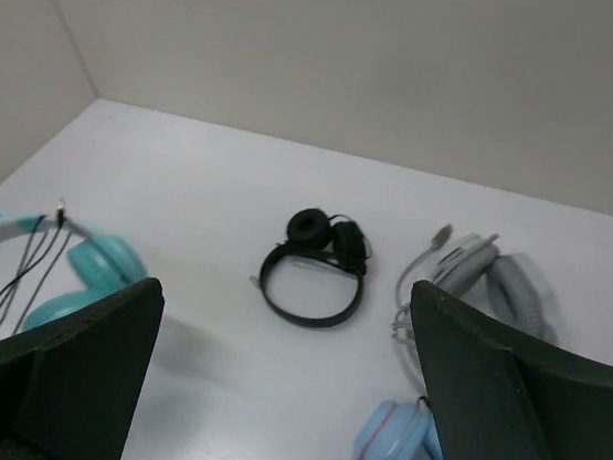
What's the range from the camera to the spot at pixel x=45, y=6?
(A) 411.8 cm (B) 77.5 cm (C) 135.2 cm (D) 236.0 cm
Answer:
(B)
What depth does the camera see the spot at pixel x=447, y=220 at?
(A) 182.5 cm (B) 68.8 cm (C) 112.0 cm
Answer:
(B)
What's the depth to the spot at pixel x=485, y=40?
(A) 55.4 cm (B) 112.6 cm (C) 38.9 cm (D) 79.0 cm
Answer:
(A)
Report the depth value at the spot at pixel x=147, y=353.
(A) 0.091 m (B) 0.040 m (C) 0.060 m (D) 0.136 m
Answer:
(D)
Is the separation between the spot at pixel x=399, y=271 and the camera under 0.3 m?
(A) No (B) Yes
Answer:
(A)
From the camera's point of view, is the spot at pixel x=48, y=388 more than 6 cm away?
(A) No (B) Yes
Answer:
(B)
